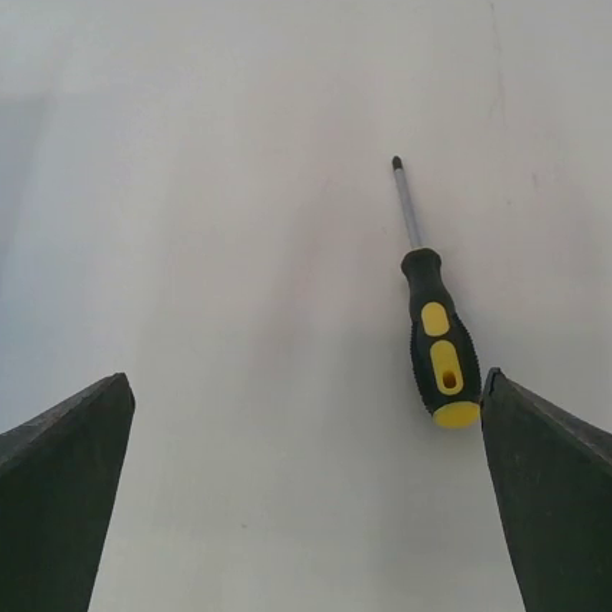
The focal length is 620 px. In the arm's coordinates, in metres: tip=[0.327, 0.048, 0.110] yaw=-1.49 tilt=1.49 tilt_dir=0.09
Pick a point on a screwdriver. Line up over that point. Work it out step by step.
Screwdriver: pixel (446, 376)
Going straight down, the gripper lands at: (336, 517)
Error right in the picture: about 0.045 m
Error up in the picture: about 0.045 m
Picture right, in the arm's axes = (cos(yaw), sin(yaw)) = (cos(-1.49), sin(-1.49)) = (0.081, -0.997)
Picture up, in the arm's axes = (-sin(yaw), cos(yaw)) = (0.997, 0.081)
Move = error right * picture right + error up * picture up = 0.045 * (0.081, -0.997) + 0.045 * (0.997, 0.081) = (0.049, -0.041) m
Target = tip + move = (0.327, 0.048) + (0.049, -0.041) = (0.376, 0.007) m
Length of the move = sqrt(0.049^2 + (-0.041)^2) = 0.064 m
Lined up already (within 0.02 m)? 0.064 >= 0.02, so no
